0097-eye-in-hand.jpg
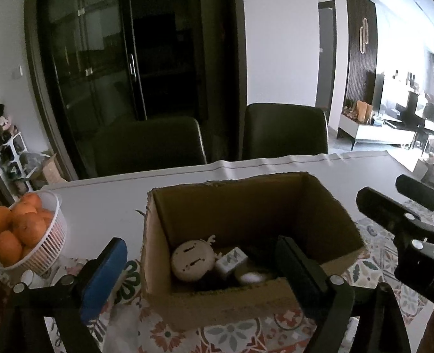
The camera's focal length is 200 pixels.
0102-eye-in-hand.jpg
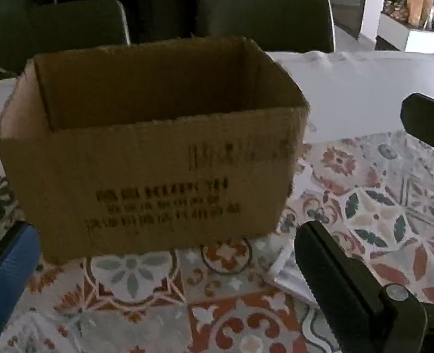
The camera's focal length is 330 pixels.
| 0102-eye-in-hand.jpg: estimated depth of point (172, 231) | 292 millimeters |
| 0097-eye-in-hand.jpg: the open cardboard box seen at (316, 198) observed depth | 258 millimeters |
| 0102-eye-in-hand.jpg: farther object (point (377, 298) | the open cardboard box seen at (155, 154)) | the open cardboard box seen at (155, 154) |
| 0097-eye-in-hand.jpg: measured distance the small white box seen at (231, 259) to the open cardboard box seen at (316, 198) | 149 millimeters |
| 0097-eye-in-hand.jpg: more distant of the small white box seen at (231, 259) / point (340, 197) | point (340, 197) |
